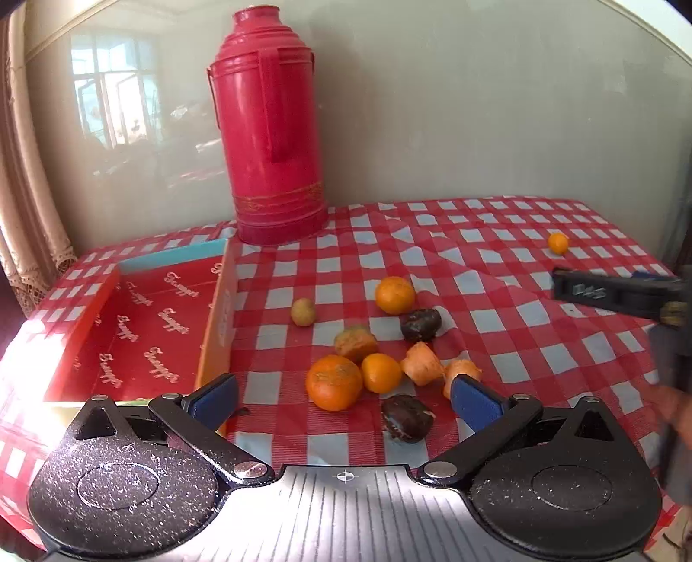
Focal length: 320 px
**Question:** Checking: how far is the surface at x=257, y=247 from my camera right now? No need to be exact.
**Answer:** Roughly 0.46 meters.

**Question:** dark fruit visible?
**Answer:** Yes

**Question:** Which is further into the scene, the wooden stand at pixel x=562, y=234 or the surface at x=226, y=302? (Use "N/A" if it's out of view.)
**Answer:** N/A

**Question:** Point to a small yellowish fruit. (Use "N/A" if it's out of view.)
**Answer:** x=303, y=311

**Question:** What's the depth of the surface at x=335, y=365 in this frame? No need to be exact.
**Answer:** 0.22 meters from the camera.

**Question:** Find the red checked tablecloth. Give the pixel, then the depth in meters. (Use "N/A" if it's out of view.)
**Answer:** x=498, y=260, 0.39 meters

